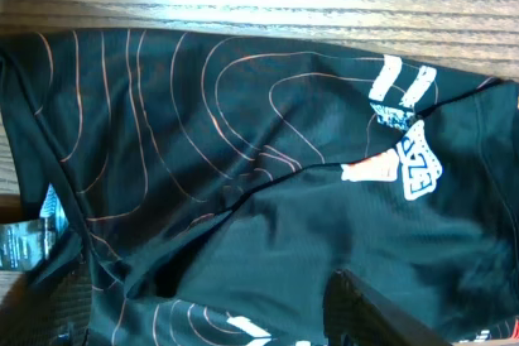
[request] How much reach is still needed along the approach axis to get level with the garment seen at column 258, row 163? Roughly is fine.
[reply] Approx. 3 in
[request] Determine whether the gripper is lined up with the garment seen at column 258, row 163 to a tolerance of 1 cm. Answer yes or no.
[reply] No
